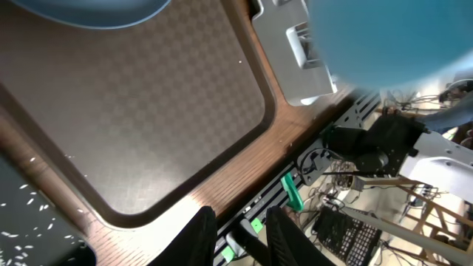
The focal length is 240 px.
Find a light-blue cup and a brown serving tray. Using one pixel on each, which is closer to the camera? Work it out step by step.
Light-blue cup: at (91, 14), depth ≈ 25.6 cm
Brown serving tray: at (138, 102), depth ≈ 29.8 cm
Comparison: 25.6 < 29.8
Closer to the camera: light-blue cup
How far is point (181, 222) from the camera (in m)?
0.35
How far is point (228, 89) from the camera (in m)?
0.36
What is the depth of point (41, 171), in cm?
25.4
